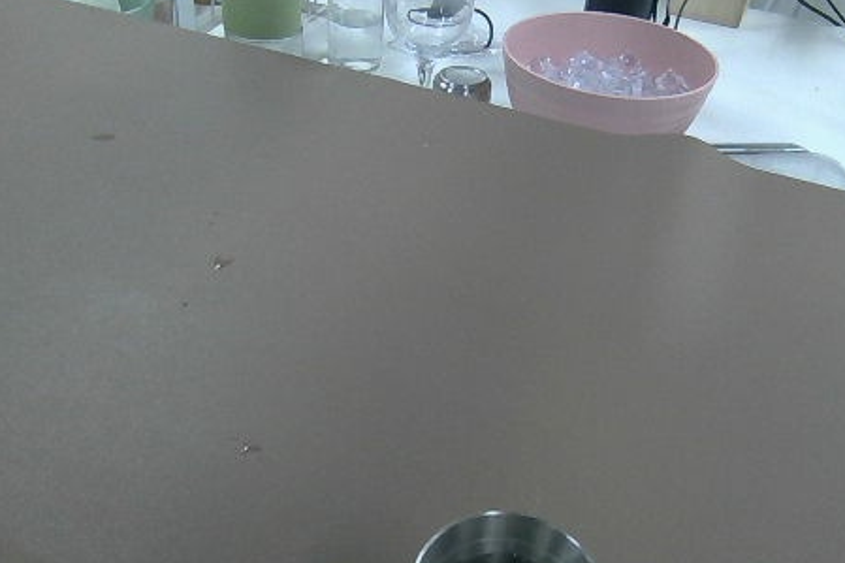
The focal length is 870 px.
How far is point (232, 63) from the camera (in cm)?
70.5
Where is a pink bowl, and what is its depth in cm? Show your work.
Location: (556, 34)
Opposite edges: (504, 48), (708, 93)
Span in the image = sqrt((708 - 504)**2 + (93 - 48)**2) = 209 px
Physical span ~ 19.1 cm
Distance = focal length * physical span / span in the image = 870 * 19.1 / 209 = 79.5 cm
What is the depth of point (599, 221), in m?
0.566
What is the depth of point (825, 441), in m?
0.430
